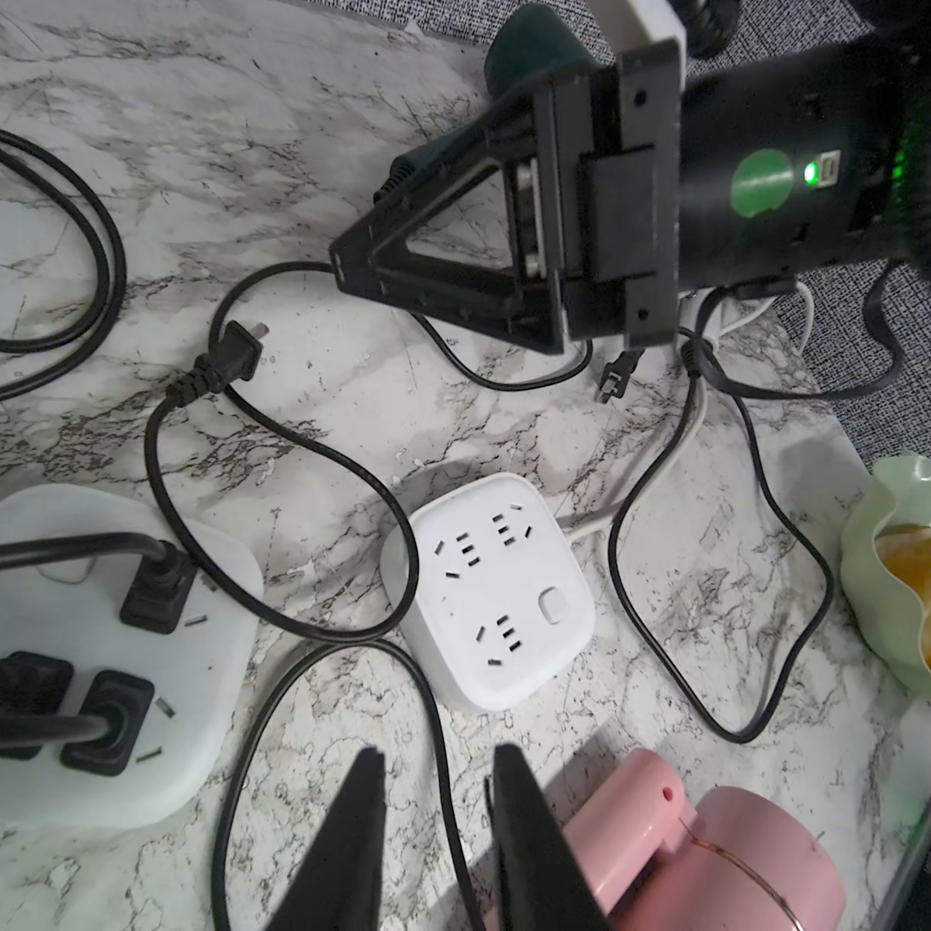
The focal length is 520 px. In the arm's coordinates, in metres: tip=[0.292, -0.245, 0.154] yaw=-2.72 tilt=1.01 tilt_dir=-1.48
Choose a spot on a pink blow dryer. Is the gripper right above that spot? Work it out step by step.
Pink blow dryer: pixel (742, 870)
Going straight down, the gripper lands at: (430, 769)
Gap right in the picture ≈ 0.197 m
Gap up in the picture ≈ -0.041 m
Picture right, in the arm's axes = (cos(yaw), sin(yaw)) = (cos(-2.72), sin(-2.72)) = (-0.912, -0.409)
Picture up, in the arm's axes = (-sin(yaw), cos(yaw)) = (0.409, -0.912)
Move = gap right × picture right + gap up × picture up = 0.197 × (-0.912, -0.409) + (-0.041) × (0.409, -0.912) = (-0.196, -0.043) m
Target = tip + move = (0.292, -0.245) + (-0.196, -0.043) = (0.096, -0.288) m
Distance to move = √((-0.196)² + (-0.043)²) = 0.201 m
Lined up (within 0.02 m)? 0.201 ≥ 0.02, so no
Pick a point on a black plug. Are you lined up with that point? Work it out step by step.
Black plug: pixel (230, 363)
Going straight down, the gripper lands at: (430, 769)
Gap right in the picture ≈ -0.042 m
Gap up in the picture ≈ 0.153 m
Picture right, in the arm's axes = (cos(yaw), sin(yaw)) = (cos(-2.72), sin(-2.72)) = (-0.912, -0.409)
Picture up, in the arm's axes = (-sin(yaw), cos(yaw)) = (0.409, -0.912)
Move = gap right × picture right + gap up × picture up = -0.042 × (-0.912, -0.409) + 0.153 × (0.409, -0.912) = (0.101, -0.122) m
Target = tip + move = (0.292, -0.245) + (0.101, -0.122) = (0.393, -0.367) m
Distance to move = √(0.101² + (-0.122)²) = 0.158 m
Lined up (within 0.02 m)? 0.158 ≥ 0.02, so no
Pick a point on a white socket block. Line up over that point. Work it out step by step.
White socket block: pixel (500, 622)
Going straight down, the gripper lands at: (430, 769)
Gap right in the picture ≈ 0.093 m
Gap up in the picture ≈ 0.053 m
Picture right, in the arm's axes = (cos(yaw), sin(yaw)) = (cos(-2.72), sin(-2.72)) = (-0.912, -0.409)
Picture up, in the arm's axes = (-sin(yaw), cos(yaw)) = (0.409, -0.912)
Move = gap right × picture right + gap up × picture up = 0.093 × (-0.912, -0.409) + 0.053 × (0.409, -0.912) = (-0.063, -0.086) m
Target = tip + move = (0.292, -0.245) + (-0.063, -0.086) = (0.229, -0.331) m
Distance to move = √((-0.063)² + (-0.086)²) = 0.107 m
Already lined up (within 0.02 m)? 0.107 ≥ 0.02, so no
